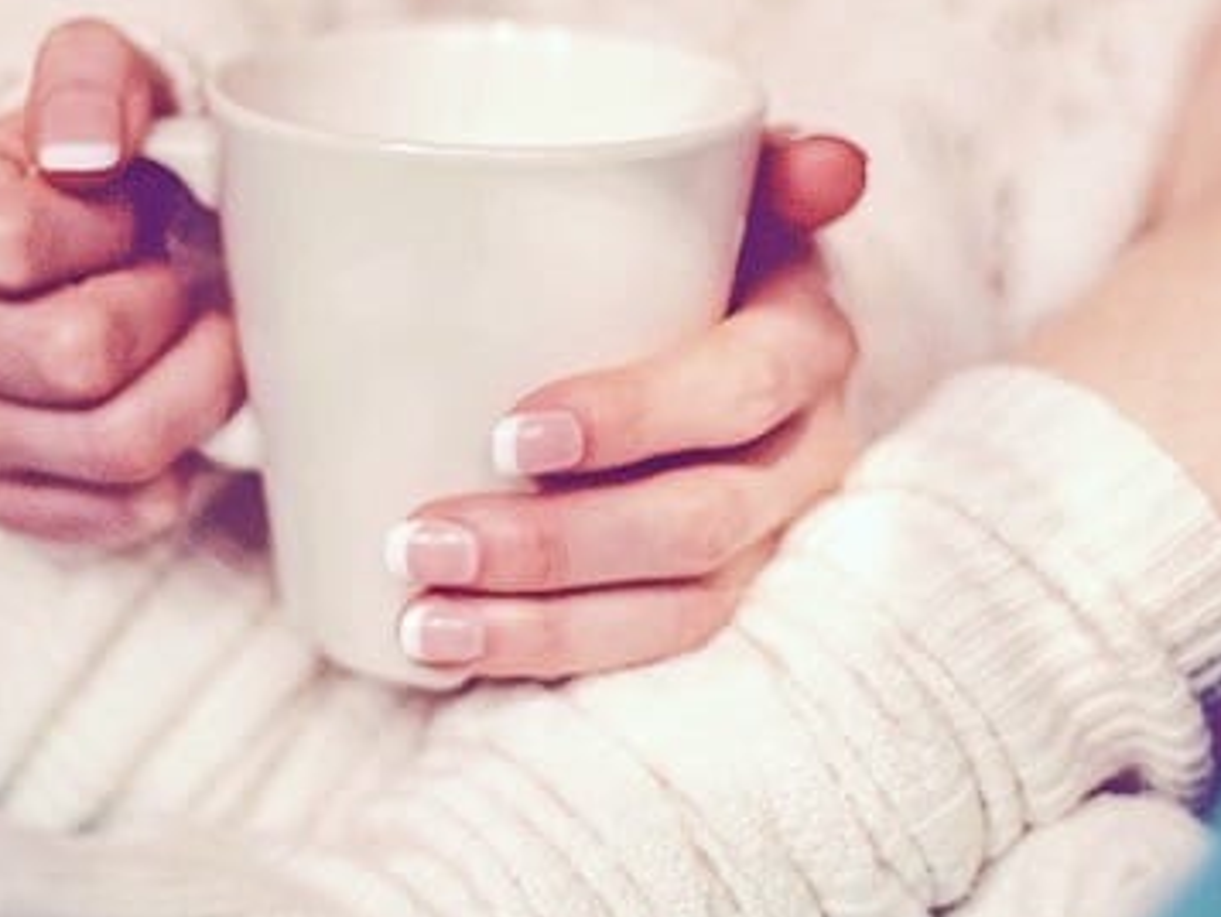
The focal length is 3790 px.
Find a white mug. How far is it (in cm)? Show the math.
Pixel: (446, 265)
Edges: (275, 579), (624, 39)
Size in pixels = √((624 - 275)² + (579 - 39)²) = 643 px
Physical size ≈ 10.1 cm
Depth = focal length · physical size / size in pixels = 3790 · 10.1 / 643 = 59.5 cm
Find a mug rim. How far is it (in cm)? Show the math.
Pixel: (470, 148)
Edges: (203, 87), (764, 100)
Size in pixels = √((764 - 203)² + (100 - 87)²) = 561 px
Physical size ≈ 8.8 cm
Depth = focal length · physical size / size in pixels = 3790 · 8.8 / 561 = 59.5 cm
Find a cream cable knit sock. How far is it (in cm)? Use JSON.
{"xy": [128, 692], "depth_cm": 67.0}
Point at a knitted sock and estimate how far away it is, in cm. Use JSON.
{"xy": [456, 877], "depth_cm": 59.9}
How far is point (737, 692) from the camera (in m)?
0.615
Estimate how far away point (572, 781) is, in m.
0.610
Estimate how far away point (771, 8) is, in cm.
87.9
